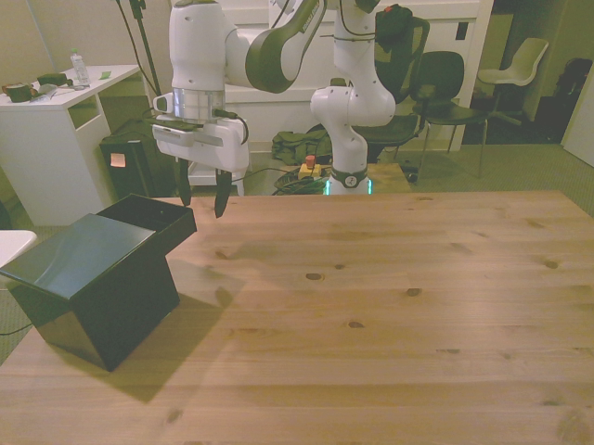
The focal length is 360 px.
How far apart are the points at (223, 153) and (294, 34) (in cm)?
22.6
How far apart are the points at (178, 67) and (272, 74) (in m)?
0.15
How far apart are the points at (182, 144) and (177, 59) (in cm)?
14.2
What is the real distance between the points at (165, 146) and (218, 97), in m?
0.15
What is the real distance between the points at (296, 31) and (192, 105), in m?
0.21
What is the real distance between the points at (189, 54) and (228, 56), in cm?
7.7
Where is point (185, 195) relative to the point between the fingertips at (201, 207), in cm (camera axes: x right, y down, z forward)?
-3.5, -2.4, 0.9
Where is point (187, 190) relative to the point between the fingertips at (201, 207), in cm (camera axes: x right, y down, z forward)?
-3.1, -3.3, 1.0
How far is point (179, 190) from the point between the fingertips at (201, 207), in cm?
5.4
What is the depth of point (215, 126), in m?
0.59
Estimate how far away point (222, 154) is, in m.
0.60
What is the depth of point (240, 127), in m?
0.58
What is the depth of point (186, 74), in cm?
56.6
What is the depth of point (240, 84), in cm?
64.3
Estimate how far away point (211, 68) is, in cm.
57.0
